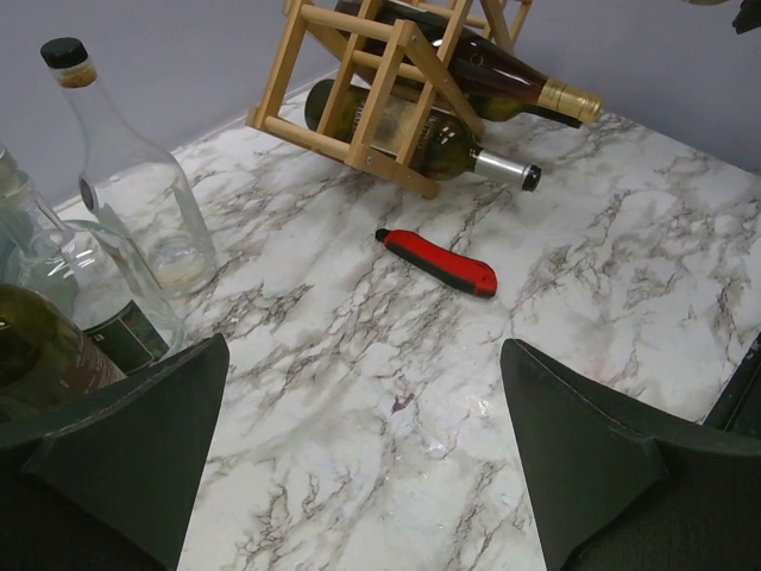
Question: Are the robot's fingers to the right of the wine rack at (307, 18)?
Answer: Yes

Question: Looking through the camera, how would the wine rack at (307, 18) have to move, left/right, up/down and forward/back, to end up at the wine bottle at (447, 154)? A rough figure will do.
Answer: 14 cm to the right, 9 cm down and 10 cm forward

